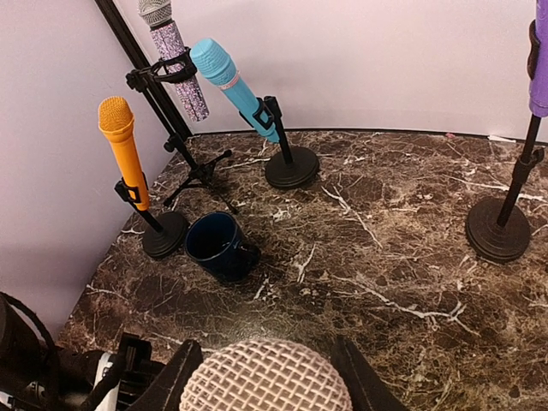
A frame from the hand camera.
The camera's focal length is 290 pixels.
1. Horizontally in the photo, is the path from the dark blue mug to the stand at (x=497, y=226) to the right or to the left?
Right.
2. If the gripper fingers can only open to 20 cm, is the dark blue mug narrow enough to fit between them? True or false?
True.
